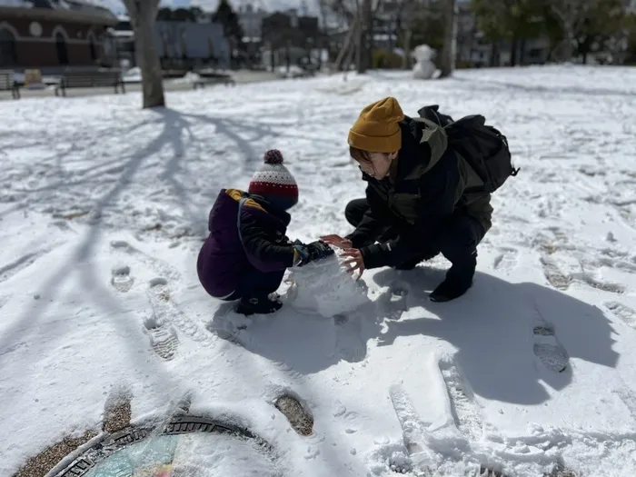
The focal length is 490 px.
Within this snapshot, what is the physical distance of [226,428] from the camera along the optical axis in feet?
5.70

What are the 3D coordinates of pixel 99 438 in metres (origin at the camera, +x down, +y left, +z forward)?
(0.69, 0.76, 1.69)

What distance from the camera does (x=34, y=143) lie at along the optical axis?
6477 millimetres

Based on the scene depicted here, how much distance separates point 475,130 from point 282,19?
174 ft

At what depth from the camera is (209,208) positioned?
3914 mm

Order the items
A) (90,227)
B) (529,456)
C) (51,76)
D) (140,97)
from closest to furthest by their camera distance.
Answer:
1. (529,456)
2. (90,227)
3. (140,97)
4. (51,76)

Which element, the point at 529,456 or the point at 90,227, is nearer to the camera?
the point at 529,456

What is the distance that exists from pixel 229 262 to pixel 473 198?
4.08 feet

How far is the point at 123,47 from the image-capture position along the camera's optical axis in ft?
147

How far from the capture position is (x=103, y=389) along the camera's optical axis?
6.28 feet

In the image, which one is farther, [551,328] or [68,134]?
[68,134]

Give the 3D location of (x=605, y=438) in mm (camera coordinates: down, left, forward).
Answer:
(673, -968, 1642)

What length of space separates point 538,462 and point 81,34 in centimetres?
3310

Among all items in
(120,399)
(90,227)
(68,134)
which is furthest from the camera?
(68,134)

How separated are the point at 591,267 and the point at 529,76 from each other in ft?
47.8

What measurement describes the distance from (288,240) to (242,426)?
933mm

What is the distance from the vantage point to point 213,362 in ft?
6.78

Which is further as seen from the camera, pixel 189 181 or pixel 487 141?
pixel 189 181

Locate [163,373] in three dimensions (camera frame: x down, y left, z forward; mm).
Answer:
(554, 630, 1996)

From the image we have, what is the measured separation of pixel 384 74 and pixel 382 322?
19.8 meters

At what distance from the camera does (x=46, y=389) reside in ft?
6.27

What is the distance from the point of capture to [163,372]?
2.00m

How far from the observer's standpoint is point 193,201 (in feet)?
13.4
